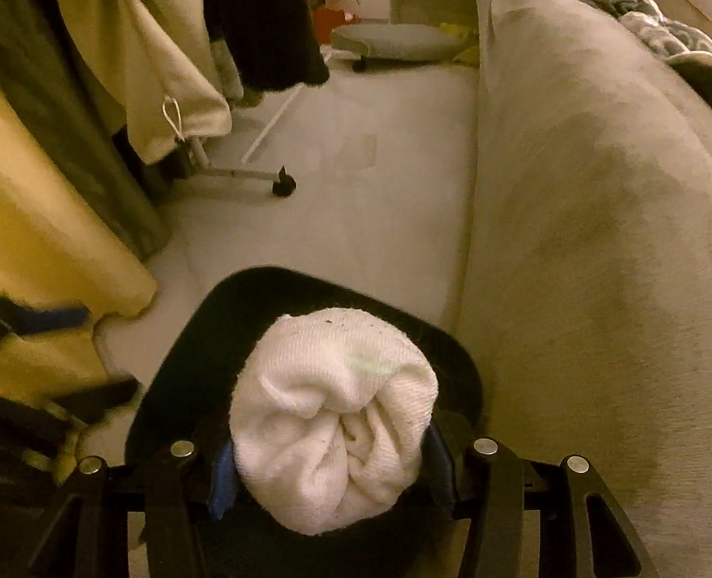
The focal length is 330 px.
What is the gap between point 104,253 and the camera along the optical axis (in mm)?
418

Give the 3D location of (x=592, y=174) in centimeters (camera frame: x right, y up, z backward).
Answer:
(14.9, 7.2, -15.8)

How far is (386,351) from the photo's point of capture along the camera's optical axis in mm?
87

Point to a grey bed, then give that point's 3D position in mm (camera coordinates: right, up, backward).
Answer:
(602, 205), at (140, 47, -142)

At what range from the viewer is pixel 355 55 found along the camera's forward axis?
92.7 cm

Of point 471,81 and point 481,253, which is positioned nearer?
point 481,253

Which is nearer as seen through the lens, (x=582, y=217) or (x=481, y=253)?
(x=582, y=217)

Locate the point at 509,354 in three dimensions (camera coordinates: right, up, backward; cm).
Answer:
(10.0, -4.2, -19.5)

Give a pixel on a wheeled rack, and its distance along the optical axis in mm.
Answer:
(281, 185), 638 mm

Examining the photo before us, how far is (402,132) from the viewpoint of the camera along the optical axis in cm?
75.4

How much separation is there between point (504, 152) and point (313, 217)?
1.242ft

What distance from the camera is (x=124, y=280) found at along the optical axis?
0.478 meters

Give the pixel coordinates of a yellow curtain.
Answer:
[13,205]

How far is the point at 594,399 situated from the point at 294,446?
0.393 feet

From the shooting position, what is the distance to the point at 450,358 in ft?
0.683

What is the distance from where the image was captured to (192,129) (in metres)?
0.328

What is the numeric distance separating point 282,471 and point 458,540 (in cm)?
13.9

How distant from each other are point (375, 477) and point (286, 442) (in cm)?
2.7

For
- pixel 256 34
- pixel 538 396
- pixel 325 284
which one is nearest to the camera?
pixel 538 396

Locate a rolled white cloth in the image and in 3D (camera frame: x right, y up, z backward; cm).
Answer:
(334, 419), at (-0.5, -3.6, -8.5)

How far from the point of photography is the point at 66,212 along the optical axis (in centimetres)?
32.0
